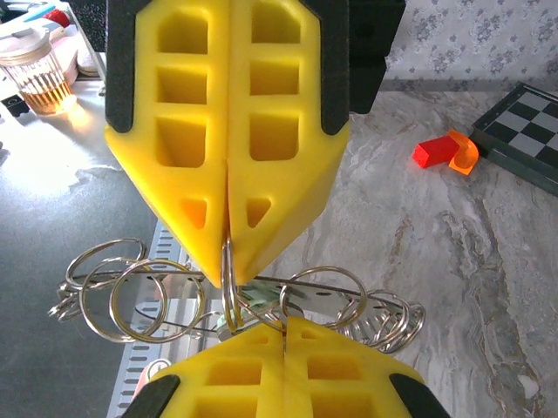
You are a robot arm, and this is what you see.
distance from camera to the surface at (x=33, y=361)? 35.6 cm
What's the distance from my viewpoint to the surface at (x=37, y=158)? 54.5 cm
Estimate the distance from the camera to the surface at (x=189, y=166). 7.9 cm
The surface at (x=206, y=202) or the surface at (x=429, y=268), which one's closer? the surface at (x=206, y=202)
Tell me how far into the scene the surface at (x=212, y=33) sits, measured from the camera. 7.1 cm
For the log: distance between the surface at (x=37, y=158) and the surface at (x=33, y=361)? 33.6 cm
distance from camera to the surface at (x=69, y=338)? 37.1 cm
For the log: distance between the surface at (x=212, y=33) and the surface at (x=206, y=202)? 3.6 cm
